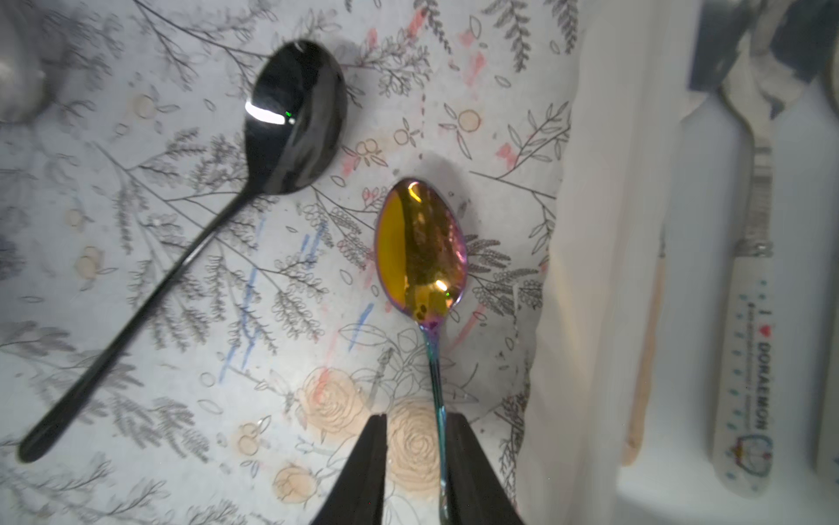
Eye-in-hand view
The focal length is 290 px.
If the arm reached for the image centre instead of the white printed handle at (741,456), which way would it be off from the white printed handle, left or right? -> left
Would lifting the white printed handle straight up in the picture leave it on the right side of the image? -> yes
